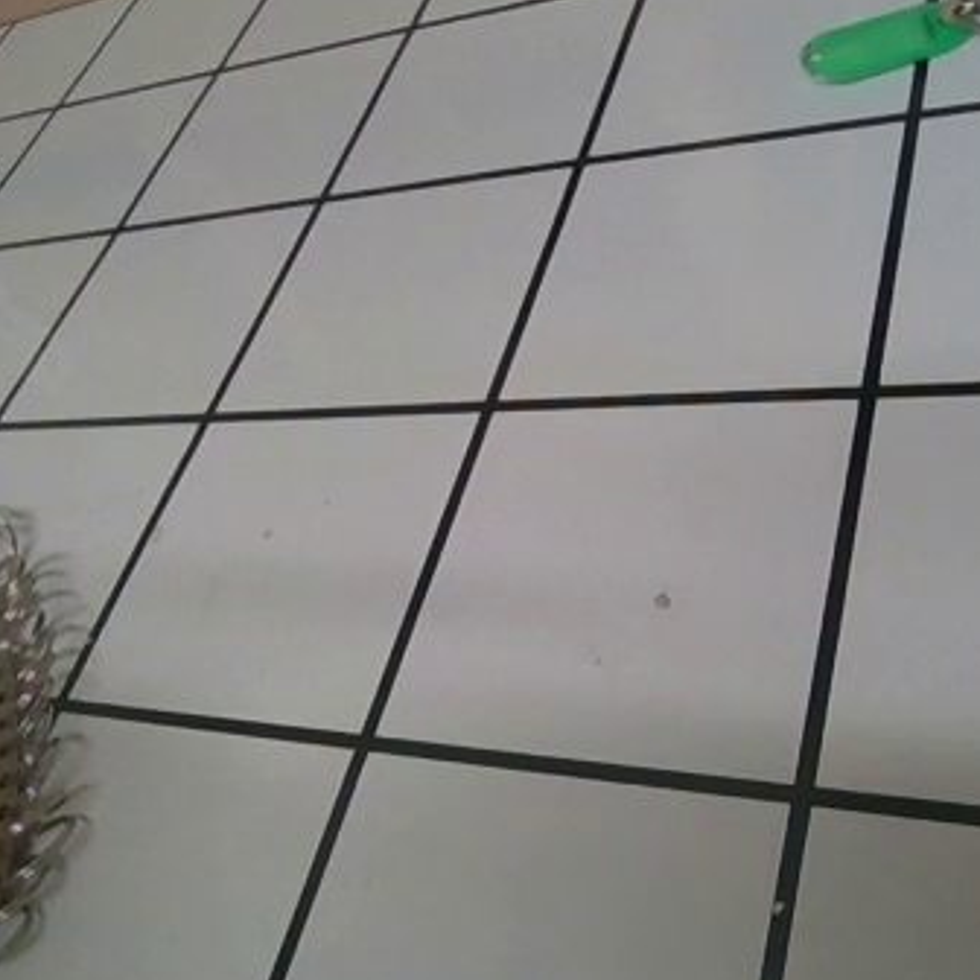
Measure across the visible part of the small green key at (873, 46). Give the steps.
True size ≈ 4.3 cm
Edges: (805, 67), (953, 22)
Apparent size = sqrt((953 - 805)^2 + (67 - 22)^2) = 155 px
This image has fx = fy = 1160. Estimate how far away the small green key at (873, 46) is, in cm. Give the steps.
Depth = focal length * true size / apparent size = 1160 * 4.3 / 155 = 32.2 cm
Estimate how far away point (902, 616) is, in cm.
23.1
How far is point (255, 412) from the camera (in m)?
0.35
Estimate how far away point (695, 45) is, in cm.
37.3
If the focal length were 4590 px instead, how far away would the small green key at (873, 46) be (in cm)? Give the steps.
Depth = focal length * true size / apparent size = 4590 * 4.3 / 155 = 127.3 cm
